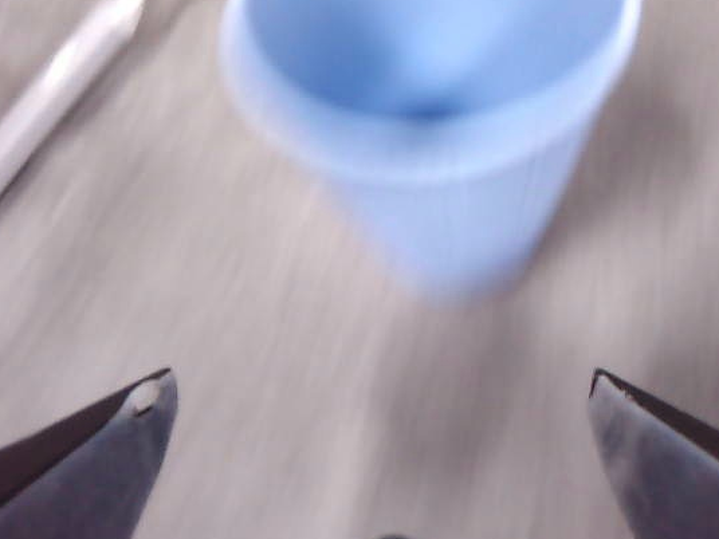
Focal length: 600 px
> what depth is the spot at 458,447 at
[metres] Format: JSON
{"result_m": 0.186}
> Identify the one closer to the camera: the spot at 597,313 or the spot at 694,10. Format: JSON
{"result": "spot at 597,313"}
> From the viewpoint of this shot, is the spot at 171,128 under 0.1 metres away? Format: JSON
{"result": false}
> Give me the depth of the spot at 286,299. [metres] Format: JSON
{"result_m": 0.218}
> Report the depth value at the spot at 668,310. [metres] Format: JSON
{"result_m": 0.189}
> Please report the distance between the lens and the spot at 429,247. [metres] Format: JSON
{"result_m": 0.149}
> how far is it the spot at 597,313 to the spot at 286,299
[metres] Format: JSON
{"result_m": 0.106}
